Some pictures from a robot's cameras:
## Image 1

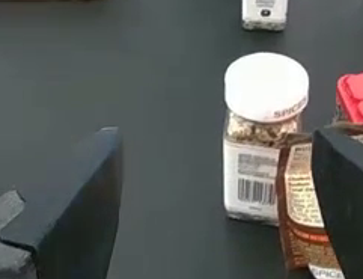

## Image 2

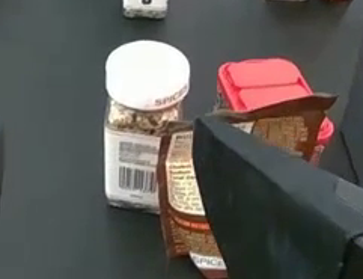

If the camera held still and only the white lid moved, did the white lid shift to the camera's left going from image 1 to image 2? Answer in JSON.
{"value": "yes"}
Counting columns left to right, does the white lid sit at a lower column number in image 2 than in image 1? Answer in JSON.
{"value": "yes"}
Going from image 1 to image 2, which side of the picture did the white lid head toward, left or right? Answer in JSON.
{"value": "left"}
